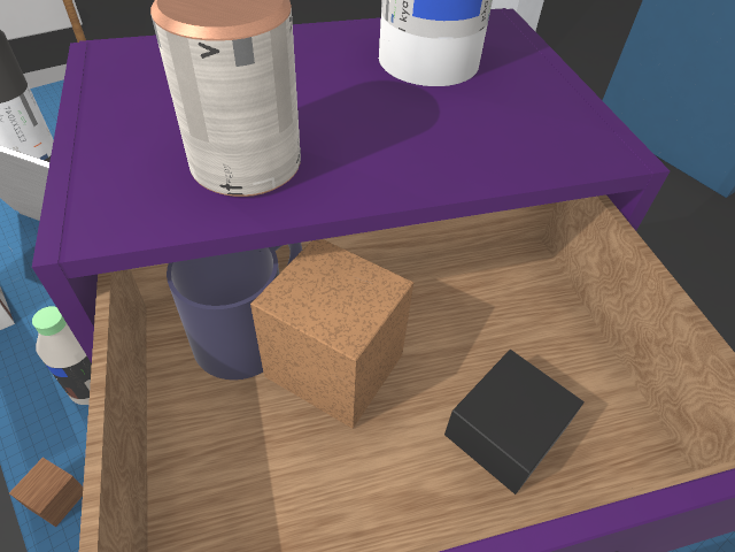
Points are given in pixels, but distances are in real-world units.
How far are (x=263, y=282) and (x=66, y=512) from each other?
1.291 ft

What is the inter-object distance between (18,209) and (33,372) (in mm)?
314

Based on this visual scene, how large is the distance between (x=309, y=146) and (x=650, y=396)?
12.15 inches

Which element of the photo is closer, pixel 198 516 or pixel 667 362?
pixel 198 516

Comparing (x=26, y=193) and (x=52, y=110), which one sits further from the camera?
(x=52, y=110)

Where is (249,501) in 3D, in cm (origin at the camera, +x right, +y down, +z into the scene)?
(-7.5, 14.4, 35.4)

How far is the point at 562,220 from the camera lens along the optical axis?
483 millimetres

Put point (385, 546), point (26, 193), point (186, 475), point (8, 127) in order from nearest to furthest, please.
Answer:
point (385, 546)
point (186, 475)
point (26, 193)
point (8, 127)

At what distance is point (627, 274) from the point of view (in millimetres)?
410

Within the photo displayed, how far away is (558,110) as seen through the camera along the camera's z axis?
440mm

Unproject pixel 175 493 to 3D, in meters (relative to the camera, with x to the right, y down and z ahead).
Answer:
(-0.124, 0.140, 0.356)

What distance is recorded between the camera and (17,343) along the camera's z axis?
0.743 meters

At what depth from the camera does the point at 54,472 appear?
590 millimetres

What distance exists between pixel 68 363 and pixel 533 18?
8.358 ft

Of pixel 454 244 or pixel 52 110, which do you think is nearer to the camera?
pixel 454 244

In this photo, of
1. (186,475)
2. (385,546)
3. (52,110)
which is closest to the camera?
(385,546)

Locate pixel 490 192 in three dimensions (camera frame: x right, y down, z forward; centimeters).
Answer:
(8.3, -5.6, 37.0)

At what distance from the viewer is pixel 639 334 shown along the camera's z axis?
16.09 inches

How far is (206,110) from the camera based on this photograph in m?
0.307

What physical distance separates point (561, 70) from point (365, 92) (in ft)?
0.577

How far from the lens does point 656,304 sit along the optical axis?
386 mm

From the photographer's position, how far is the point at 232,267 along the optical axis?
1.381 feet

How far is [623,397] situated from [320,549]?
245 millimetres
